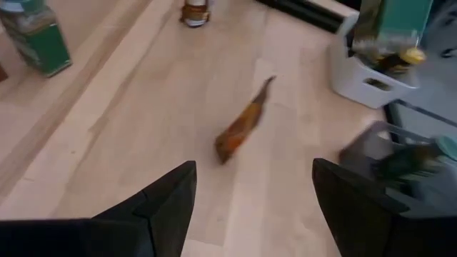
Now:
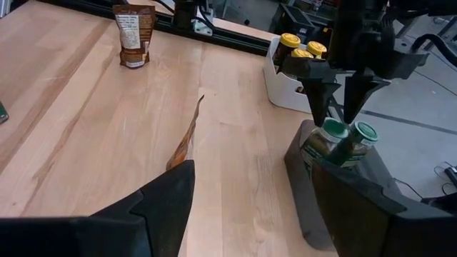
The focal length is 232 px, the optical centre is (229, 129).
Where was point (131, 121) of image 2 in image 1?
[186, 85]
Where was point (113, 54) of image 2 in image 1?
[174, 7]
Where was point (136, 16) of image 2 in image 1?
out of view
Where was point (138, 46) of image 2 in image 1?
[202, 3]
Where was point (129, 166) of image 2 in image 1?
[180, 134]
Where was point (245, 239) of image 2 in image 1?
[285, 233]
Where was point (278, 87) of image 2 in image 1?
[343, 73]
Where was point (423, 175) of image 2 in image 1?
out of view
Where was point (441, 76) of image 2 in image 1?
out of view
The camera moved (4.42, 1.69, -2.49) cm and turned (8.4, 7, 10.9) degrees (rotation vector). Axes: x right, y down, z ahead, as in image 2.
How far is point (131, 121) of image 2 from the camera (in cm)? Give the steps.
Match in image 1: (186, 85)
Lens distortion: small
Without the rotation = (186, 85) rotated by (-8.4, -7, -10.9) degrees = (152, 130)
Disparity in x = 152 - 131 = 21 px
Pixels from centre = 152 - 229 = -77 px
Depth = (focal length * move right - pixels from centre * move ahead) / disparity = (232 * 4.42 - (-77) * (-2.49)) / 21 = (1025.44 - 191.73) / 21 = 833.71 / 21 = 39.7 cm
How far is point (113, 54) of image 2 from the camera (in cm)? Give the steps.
Match in image 1: (174, 7)
Lens distortion: small
Without the rotation = (174, 7) rotated by (-8.4, -7, -10.9) degrees = (129, 58)
Disparity in x = 129 - 113 = 16 px
Pixels from centre = 129 - 229 = -100 px
Depth = (focal length * move right - pixels from centre * move ahead) / disparity = (232 * 4.42 - (-100) * (-2.49)) / 16 = (1025.44 - 249) / 16 = 776.44 / 16 = 48.5 cm
